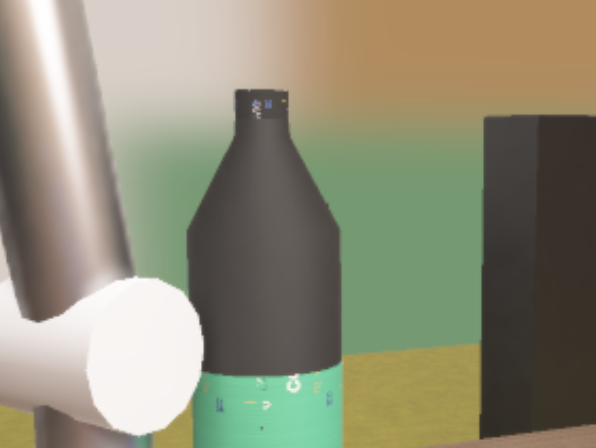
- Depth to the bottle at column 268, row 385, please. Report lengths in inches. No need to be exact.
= 23
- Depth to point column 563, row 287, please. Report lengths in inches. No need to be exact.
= 87
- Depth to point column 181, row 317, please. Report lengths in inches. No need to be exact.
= 23
